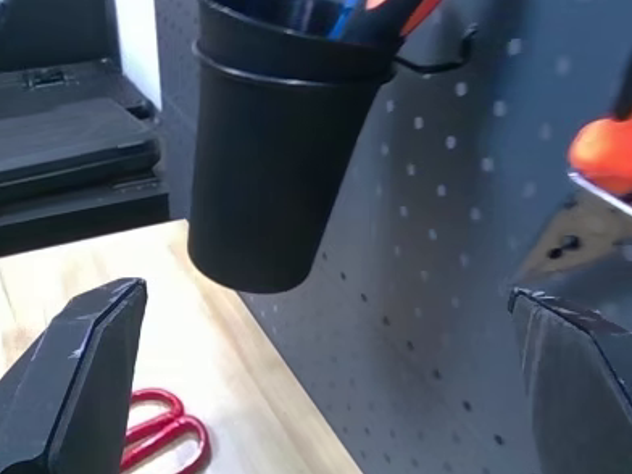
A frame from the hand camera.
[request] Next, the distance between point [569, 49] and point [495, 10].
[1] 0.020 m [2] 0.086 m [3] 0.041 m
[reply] [3] 0.041 m
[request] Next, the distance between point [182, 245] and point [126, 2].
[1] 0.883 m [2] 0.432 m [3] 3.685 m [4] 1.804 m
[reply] [1] 0.883 m
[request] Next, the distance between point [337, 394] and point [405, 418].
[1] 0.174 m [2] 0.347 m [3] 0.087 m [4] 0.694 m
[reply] [3] 0.087 m
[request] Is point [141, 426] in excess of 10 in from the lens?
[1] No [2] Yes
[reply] [2] Yes
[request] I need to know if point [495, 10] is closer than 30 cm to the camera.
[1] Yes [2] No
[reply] [1] Yes
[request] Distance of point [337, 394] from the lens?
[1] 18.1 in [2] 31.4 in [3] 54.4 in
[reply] [1] 18.1 in
